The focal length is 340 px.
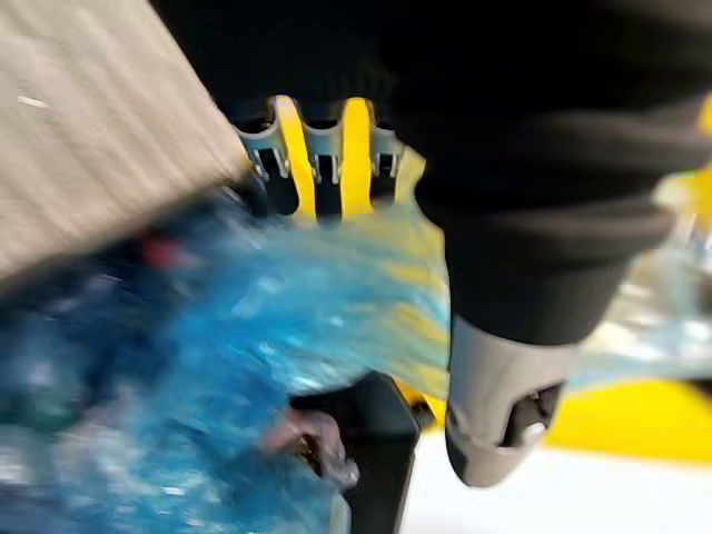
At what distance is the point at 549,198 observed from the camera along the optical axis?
4.7cm

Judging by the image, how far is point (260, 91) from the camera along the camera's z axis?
7.1cm

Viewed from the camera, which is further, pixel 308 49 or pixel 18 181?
pixel 18 181

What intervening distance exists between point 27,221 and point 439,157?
597 mm

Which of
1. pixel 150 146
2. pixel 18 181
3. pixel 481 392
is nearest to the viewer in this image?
pixel 481 392

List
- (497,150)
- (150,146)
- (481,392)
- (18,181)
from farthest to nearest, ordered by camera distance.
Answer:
(150,146)
(18,181)
(481,392)
(497,150)

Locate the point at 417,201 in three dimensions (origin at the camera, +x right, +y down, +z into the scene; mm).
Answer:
(9, -14, 64)

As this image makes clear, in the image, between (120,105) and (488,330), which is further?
(120,105)

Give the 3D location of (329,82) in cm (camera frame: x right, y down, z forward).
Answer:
(-0.7, -3.6, 6.3)

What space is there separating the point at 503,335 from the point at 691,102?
4.1 cm

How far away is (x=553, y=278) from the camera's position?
0.05 m

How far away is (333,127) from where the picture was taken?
0.14m

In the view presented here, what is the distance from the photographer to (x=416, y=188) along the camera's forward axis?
63mm

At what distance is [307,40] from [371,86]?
0.055ft

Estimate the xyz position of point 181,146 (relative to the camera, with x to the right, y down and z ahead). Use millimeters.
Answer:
(-363, -254, 648)

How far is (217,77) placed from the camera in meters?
0.07

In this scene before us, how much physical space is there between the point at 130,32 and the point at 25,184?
37.1 centimetres

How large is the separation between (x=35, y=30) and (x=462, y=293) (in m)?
0.77

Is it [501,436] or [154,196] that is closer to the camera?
[501,436]

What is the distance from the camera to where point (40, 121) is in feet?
1.54

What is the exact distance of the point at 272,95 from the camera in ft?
0.24

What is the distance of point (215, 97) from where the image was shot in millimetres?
80

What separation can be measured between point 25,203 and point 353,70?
59.0 centimetres
